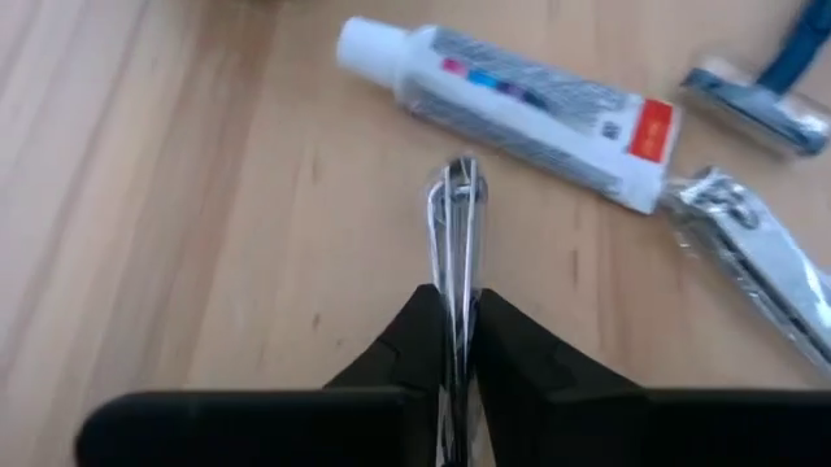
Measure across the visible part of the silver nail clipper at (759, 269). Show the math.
Real size: about 1.8 cm
Edges: (741, 288), (791, 237)
Size in pixels = sqrt((791 - 741)^2 + (288 - 237)^2) = 71 px
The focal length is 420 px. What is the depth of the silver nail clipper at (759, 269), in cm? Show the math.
Distance = focal length * real size / size in pixels = 420 * 1.8 / 71 = 10.6 cm
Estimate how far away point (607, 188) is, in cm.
11.8
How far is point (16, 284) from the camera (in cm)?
11.7
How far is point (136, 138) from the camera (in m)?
0.13
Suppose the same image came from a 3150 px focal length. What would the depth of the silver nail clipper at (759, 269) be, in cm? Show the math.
Distance = focal length * real size / size in pixels = 3150 * 1.8 / 71 = 79.9 cm
